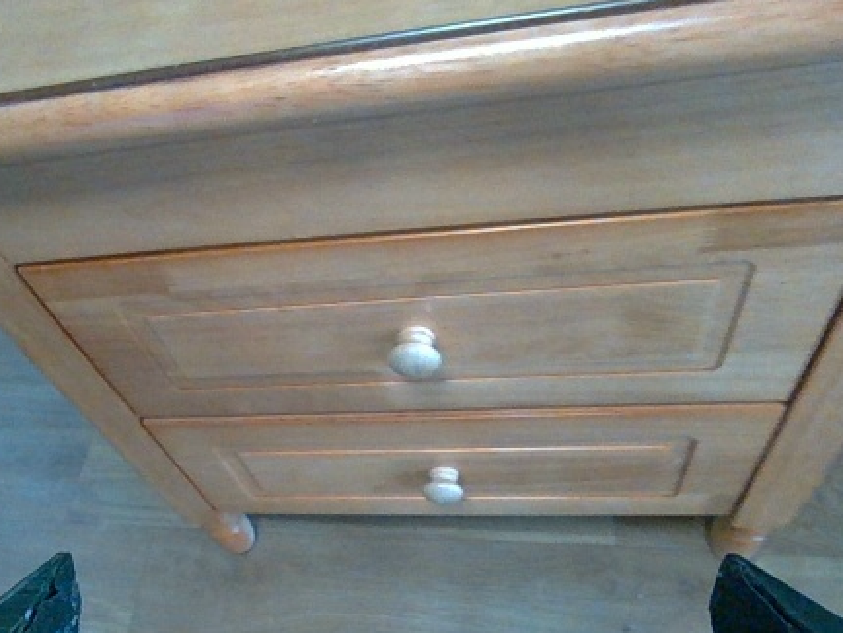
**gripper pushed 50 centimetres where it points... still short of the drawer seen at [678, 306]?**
No.

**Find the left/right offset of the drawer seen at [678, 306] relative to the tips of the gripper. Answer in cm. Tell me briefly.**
About 15.2 centimetres right, I think.

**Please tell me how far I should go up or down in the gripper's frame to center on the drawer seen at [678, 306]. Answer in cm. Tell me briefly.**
Shift 6.6 centimetres down.

